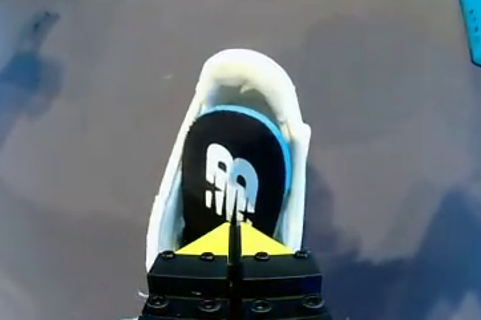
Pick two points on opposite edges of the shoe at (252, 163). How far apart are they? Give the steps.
Real span ≈ 6.9 cm
Endpoints: (170, 157), (305, 168)
Apparent span = √((305 − 170)² + (168 − 157)²) = 135 px
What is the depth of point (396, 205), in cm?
21.1
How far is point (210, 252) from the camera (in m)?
0.09
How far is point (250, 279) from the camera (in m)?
0.07
